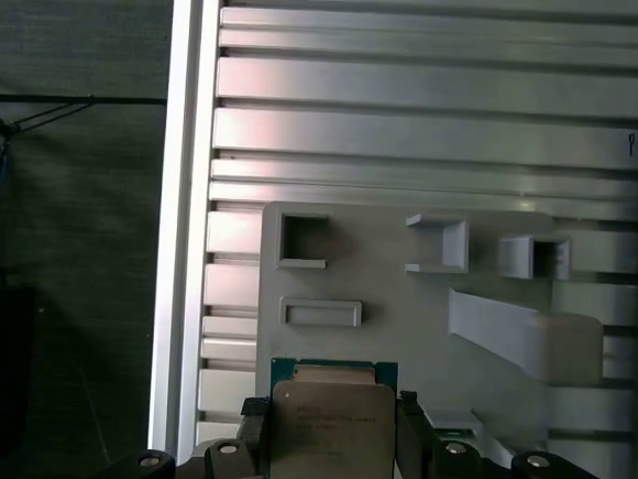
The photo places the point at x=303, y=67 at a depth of 337 mm.
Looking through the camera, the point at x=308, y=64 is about 337 mm away.
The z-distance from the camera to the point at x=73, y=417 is 1152 mm.
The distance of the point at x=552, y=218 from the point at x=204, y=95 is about 283 mm.
